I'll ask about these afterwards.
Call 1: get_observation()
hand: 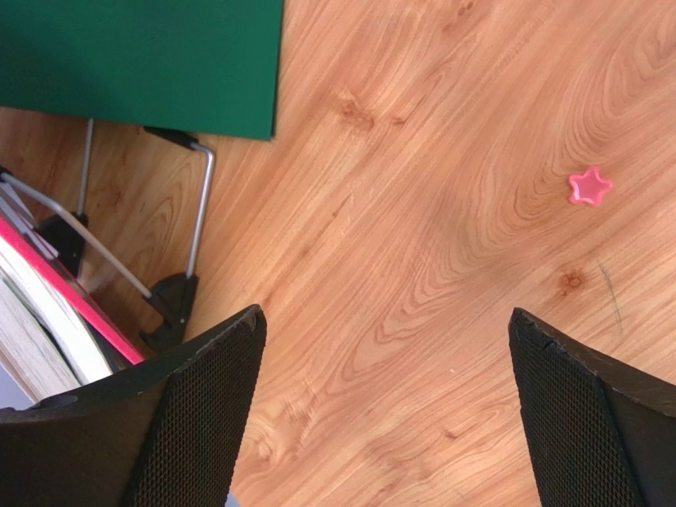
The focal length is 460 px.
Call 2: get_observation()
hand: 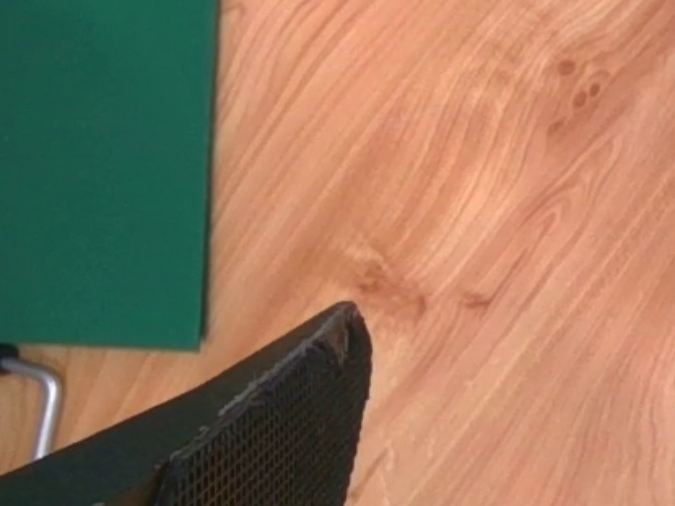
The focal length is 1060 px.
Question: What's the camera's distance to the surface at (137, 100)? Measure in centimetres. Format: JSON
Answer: {"value_cm": 37.8}

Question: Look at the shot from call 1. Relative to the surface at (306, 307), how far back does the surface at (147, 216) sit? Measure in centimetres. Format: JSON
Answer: {"value_cm": 7.3}

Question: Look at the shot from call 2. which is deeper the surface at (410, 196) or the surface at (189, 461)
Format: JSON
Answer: {"value": "surface at (410, 196)"}

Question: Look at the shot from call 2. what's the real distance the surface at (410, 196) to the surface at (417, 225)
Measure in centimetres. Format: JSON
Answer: {"value_cm": 1.0}

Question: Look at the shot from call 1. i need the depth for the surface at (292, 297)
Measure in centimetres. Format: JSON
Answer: {"value_cm": 35.0}

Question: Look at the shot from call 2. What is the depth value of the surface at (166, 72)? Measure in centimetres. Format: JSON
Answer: {"value_cm": 37.6}

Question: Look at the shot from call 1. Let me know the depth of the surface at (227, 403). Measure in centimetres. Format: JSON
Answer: {"value_cm": 11.7}

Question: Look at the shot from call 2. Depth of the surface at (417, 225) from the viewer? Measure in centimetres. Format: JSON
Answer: {"value_cm": 34.4}

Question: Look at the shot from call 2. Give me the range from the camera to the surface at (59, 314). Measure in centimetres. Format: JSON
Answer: {"value_cm": 38.6}

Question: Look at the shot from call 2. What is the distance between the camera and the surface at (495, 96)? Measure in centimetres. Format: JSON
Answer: {"value_cm": 33.0}

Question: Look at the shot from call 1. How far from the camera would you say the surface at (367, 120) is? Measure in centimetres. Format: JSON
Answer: {"value_cm": 29.7}

